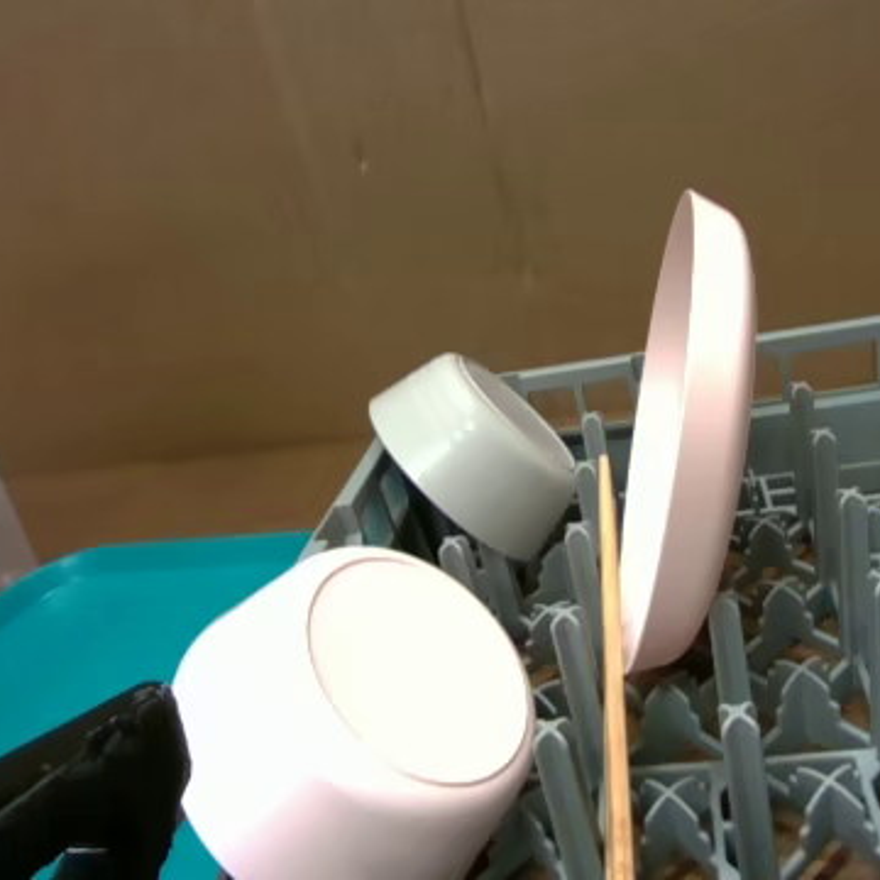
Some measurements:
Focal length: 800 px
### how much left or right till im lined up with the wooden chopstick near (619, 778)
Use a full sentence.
Measured sideways from the fingers, the position of the wooden chopstick near (619, 778) is 0.019 m right.

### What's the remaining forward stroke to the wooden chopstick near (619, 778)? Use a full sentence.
For the fingertips to be even with the wooden chopstick near (619, 778), the arm must advance 0.115 m.

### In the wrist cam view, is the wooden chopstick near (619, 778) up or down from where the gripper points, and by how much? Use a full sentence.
Seen from the wrist camera, the wooden chopstick near (619, 778) sits off the gripper axis vertically, at 0.136 m down.

